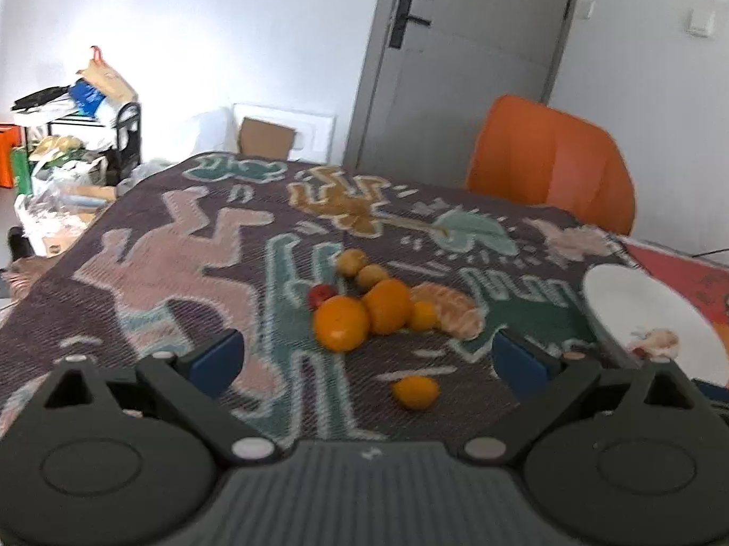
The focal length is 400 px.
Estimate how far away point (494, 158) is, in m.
0.80
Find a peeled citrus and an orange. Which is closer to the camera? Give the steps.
Peeled citrus: pixel (423, 316), depth ≈ 30.3 cm
Orange: pixel (341, 321), depth ≈ 26.5 cm
Compare the depths: 26.5 < 30.3
Answer: orange
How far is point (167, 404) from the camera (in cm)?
7.1
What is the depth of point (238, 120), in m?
1.66
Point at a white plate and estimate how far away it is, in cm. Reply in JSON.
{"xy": [625, 300], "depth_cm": 39.4}
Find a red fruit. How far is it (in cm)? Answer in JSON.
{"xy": [320, 292], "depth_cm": 29.8}
